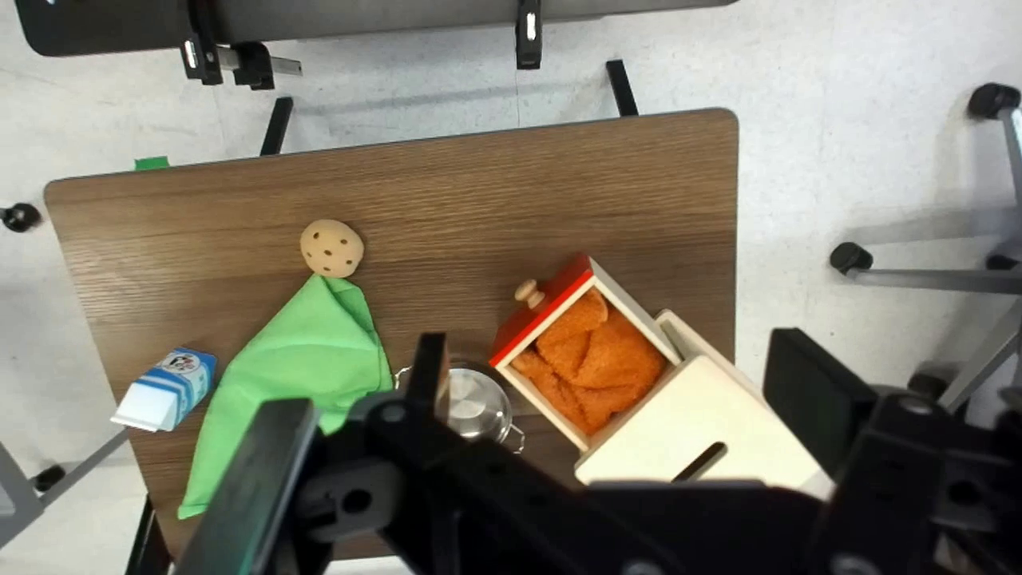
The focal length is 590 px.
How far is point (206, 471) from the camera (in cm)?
55.9
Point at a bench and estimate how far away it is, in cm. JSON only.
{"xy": [512, 191], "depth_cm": 51.8}
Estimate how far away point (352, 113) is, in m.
1.140
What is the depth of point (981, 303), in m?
1.255
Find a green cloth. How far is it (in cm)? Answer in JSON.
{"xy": [295, 376], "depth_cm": 57.0}
